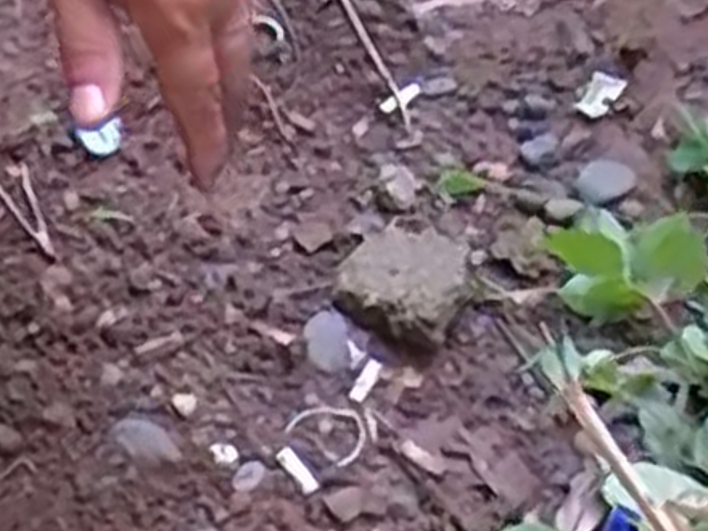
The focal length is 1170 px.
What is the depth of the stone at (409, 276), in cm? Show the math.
Opposite edges: (335, 278), (468, 278)
Physical size ≈ 7.0 cm
Apparent size = 468 - 335 = 133 px
Depth = focal length × physical size / apparent size = 1170 × 7.0 / 133 = 61.6 cm
